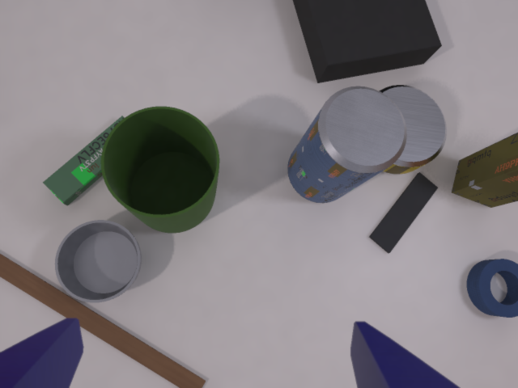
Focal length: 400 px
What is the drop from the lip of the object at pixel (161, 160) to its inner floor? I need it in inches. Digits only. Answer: 3.8
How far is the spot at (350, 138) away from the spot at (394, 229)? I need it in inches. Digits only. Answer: 6.0
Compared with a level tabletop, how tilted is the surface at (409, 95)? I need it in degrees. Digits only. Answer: 0
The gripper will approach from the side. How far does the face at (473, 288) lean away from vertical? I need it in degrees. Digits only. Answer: 0
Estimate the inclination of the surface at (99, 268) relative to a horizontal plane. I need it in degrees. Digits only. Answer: 0
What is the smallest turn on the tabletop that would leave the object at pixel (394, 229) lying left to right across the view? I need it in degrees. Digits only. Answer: 50
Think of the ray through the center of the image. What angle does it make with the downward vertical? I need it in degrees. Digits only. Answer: 14
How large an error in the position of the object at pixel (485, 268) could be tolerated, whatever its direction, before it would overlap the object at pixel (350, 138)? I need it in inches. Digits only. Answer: 5.8
